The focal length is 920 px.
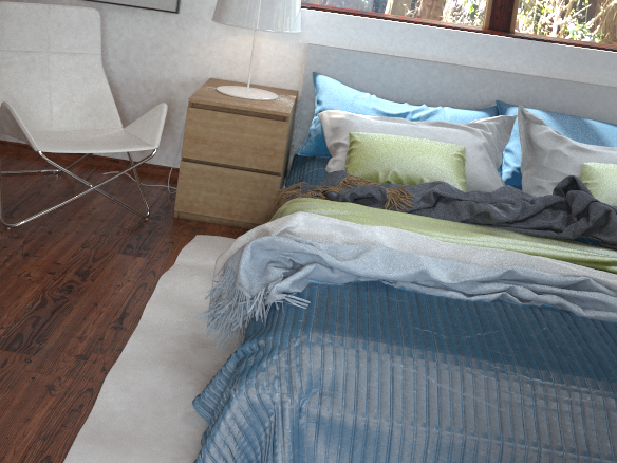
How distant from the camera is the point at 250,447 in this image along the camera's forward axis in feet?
7.29

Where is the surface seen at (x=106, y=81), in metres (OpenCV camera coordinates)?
(-0.90, -0.65, 4.05)

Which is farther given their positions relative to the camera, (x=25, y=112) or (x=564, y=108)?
(x=564, y=108)

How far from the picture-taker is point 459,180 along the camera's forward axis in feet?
11.9

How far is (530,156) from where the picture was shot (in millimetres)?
3921

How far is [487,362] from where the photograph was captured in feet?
7.66

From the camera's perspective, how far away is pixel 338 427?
219 cm

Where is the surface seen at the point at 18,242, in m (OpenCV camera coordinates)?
(-1.06, 0.04, 3.41)

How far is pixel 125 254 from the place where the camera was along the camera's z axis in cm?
347

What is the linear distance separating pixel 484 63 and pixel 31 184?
2145 mm

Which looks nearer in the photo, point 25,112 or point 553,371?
point 553,371

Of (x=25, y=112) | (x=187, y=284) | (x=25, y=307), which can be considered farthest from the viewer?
(x=25, y=112)

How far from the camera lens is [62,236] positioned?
354cm

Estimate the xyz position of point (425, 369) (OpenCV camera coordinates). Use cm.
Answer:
(26, 30, 228)

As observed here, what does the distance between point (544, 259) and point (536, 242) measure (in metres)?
0.28

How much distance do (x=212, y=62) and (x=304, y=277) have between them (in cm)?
207

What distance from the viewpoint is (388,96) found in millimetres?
4349

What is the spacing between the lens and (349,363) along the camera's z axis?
2.27 m

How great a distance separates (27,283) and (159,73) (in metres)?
1.62

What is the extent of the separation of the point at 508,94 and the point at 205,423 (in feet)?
8.18

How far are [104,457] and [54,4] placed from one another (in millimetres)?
2336

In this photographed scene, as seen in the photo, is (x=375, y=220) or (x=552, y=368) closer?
(x=552, y=368)

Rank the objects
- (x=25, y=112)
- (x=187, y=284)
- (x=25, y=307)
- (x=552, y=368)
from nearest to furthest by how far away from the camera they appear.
(x=552, y=368) < (x=25, y=307) < (x=187, y=284) < (x=25, y=112)
